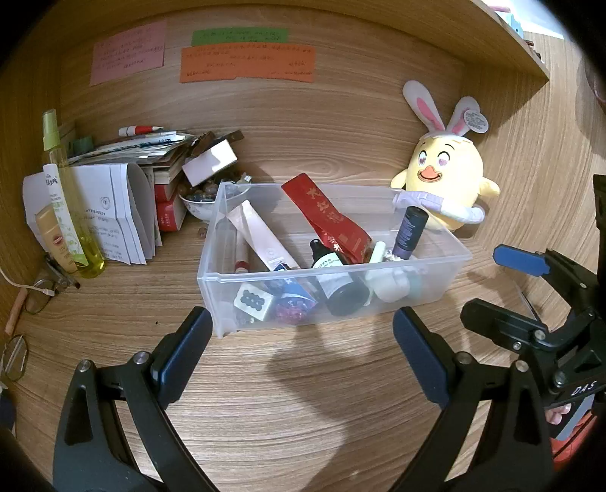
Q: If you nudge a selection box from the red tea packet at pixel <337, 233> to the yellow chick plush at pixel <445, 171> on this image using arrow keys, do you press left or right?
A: right
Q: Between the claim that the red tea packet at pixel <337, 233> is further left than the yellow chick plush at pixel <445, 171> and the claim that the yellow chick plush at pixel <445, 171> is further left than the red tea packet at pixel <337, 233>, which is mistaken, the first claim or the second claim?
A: the second claim
